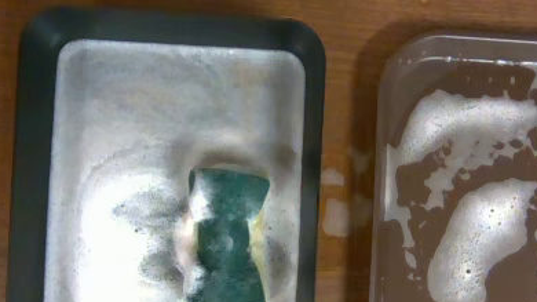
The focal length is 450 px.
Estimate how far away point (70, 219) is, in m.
0.31
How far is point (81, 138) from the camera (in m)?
0.31
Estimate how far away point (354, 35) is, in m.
0.32
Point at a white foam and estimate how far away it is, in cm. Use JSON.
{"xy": [485, 233], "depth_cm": 32.3}
